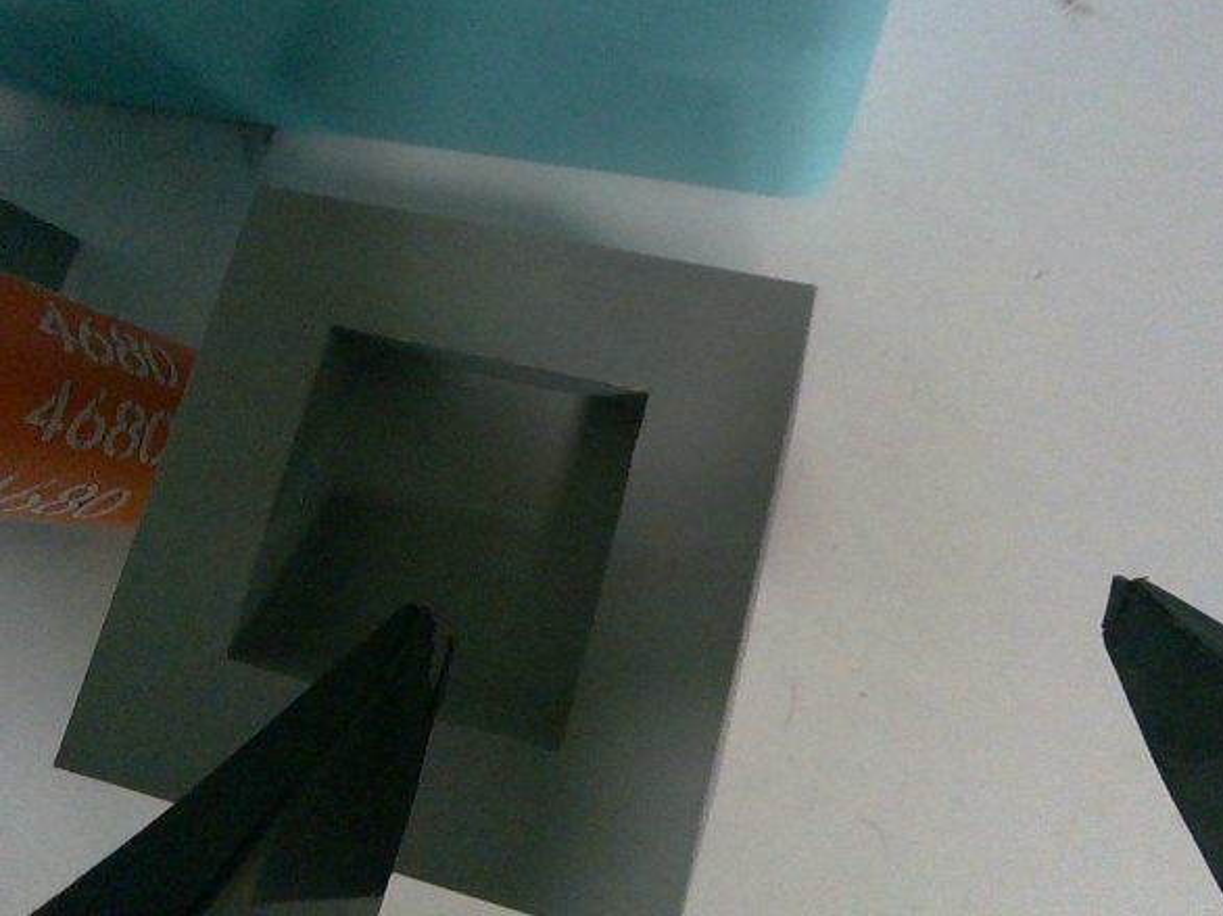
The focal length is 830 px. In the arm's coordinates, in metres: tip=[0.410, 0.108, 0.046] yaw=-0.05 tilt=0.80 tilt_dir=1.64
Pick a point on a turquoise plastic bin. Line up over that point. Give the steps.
Turquoise plastic bin: at (460, 40)
Going straight down, the gripper lands at: (736, 614)
Error right in the picture ~ -0.051 m
Error up in the picture ~ 0.106 m
Picture right, in the arm's axes = (cos(yaw), sin(yaw)) = (cos(-0.05), sin(-0.05)) = (0.999, -0.050)
Picture up, in the arm's axes = (-sin(yaw), cos(yaw)) = (0.050, 0.999)
Move = error right * picture right + error up * picture up = -0.051 * (0.999, -0.050) + 0.106 * (0.050, 0.999) = (-0.046, 0.108) m
Target = tip + move = (0.410, 0.108) + (-0.046, 0.108) = (0.364, 0.216) m
Length of the move = sqrt((-0.046)**2 + 0.108**2) = 0.117 m
Lined up before moving (within 0.02 m)? 0.117 >= 0.02, so no
